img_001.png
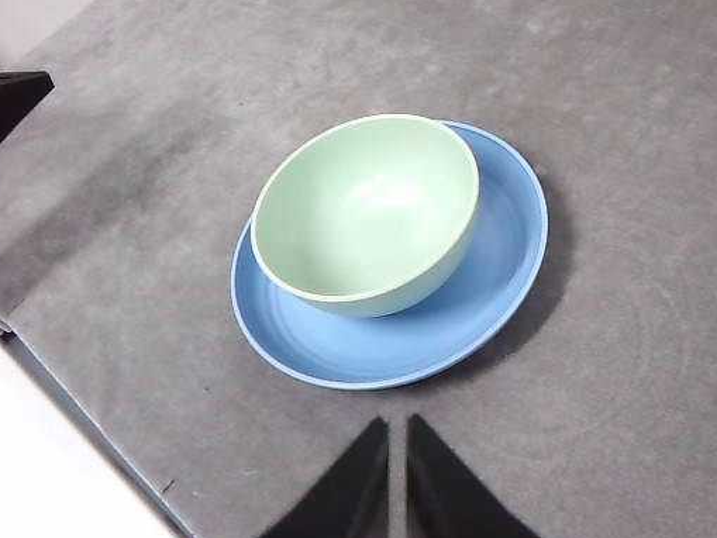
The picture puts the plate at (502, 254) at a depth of 37 cm.
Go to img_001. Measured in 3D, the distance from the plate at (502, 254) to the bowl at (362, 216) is 10 cm.
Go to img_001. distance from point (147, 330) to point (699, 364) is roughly 34 cm
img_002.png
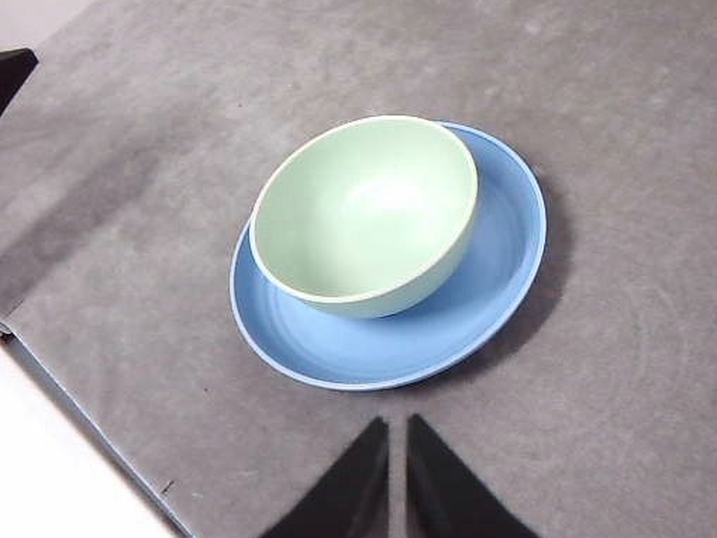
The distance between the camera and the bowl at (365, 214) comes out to 42 cm.
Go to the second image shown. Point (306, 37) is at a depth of 58 cm.
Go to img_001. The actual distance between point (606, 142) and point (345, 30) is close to 27 cm.
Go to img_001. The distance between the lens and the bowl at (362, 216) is 41 cm.
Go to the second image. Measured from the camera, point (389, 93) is 50 cm away.
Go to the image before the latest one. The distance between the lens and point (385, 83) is 51 cm.
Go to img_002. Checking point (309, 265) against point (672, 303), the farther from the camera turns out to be point (309, 265).
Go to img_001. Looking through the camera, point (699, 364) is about 30 cm away.
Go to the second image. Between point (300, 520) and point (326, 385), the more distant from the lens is point (326, 385).
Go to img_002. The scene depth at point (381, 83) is 51 cm.
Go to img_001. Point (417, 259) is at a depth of 38 cm.
